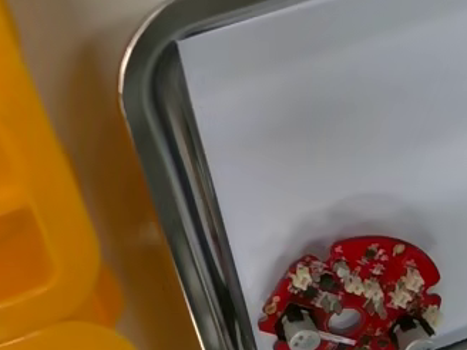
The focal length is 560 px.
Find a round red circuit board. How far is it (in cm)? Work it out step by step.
Pixel: (362, 290)
Endpoints: (261, 318), (429, 290)
Apparent span = sqrt((429 - 261)^2 + (318 - 290)^2) = 170 px
Real span: about 8.7 cm
Depth = focal length * real span / apparent span = 560 * 8.7 / 170 = 28.7 cm
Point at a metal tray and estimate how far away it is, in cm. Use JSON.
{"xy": [154, 88], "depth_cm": 22.3}
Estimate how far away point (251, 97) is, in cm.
25.1
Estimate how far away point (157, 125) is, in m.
0.22
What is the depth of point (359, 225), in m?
0.28
